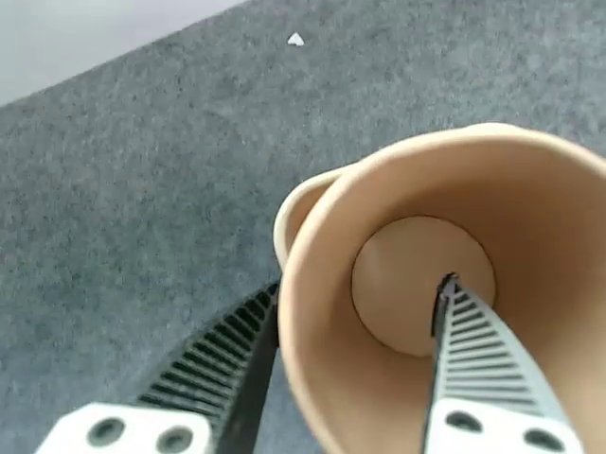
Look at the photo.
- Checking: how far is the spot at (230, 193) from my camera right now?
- Roughly 0.274 metres from the viewpoint.
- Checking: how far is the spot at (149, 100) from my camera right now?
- Roughly 0.294 metres from the viewpoint.
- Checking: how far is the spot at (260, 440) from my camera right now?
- Roughly 0.247 metres from the viewpoint.
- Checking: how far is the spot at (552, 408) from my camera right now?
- Roughly 0.077 metres from the viewpoint.
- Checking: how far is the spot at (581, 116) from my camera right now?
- Roughly 0.256 metres from the viewpoint.
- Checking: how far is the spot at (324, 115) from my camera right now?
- Roughly 0.275 metres from the viewpoint.
